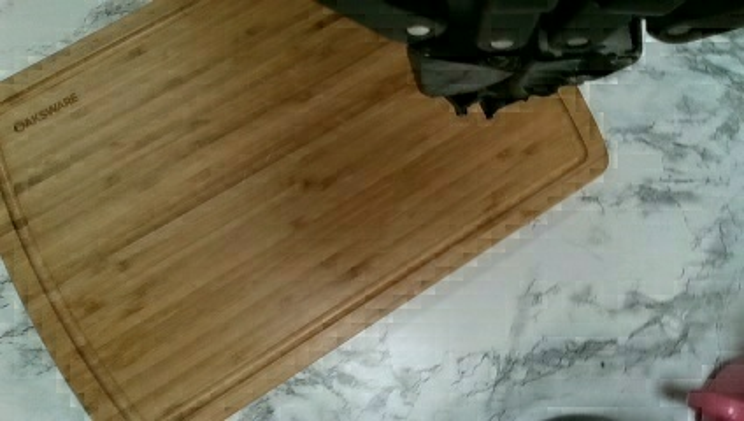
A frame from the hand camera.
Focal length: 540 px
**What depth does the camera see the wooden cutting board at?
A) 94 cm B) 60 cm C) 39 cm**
C)

